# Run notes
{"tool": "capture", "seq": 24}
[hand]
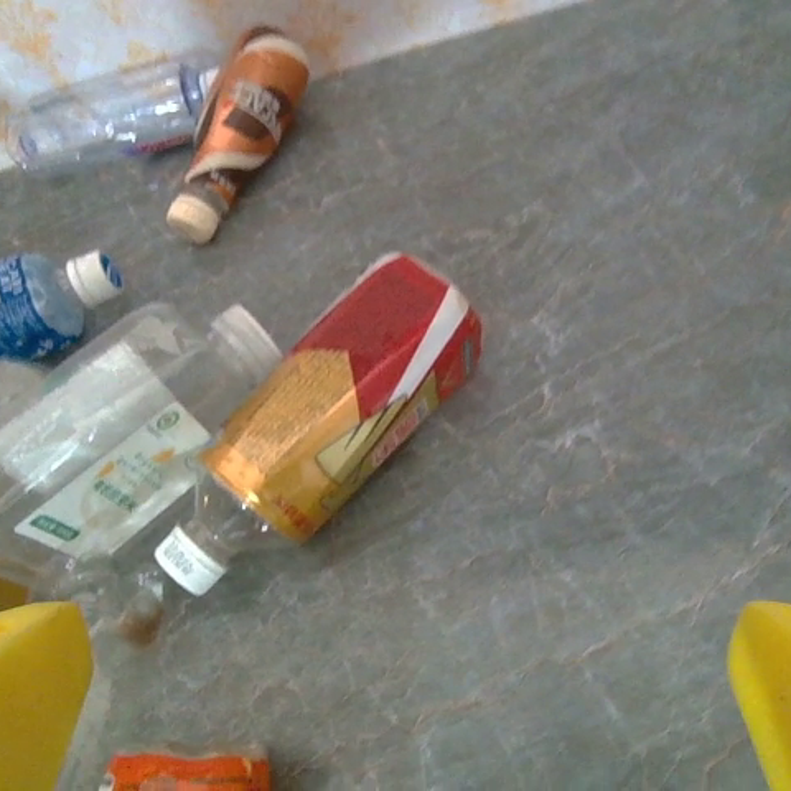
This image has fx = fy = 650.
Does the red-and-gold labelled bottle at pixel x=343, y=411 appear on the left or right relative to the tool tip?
left
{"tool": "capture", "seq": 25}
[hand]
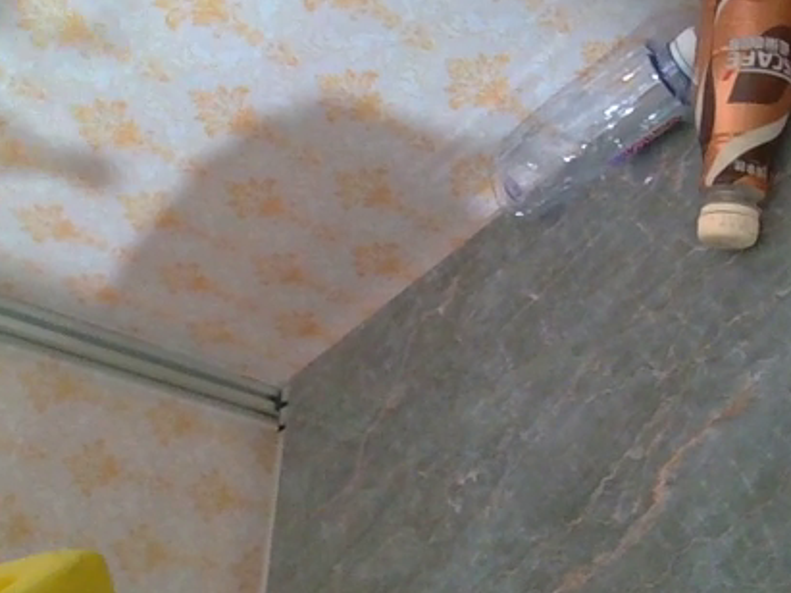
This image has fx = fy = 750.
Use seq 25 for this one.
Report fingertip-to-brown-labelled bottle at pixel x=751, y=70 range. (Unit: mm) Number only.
382
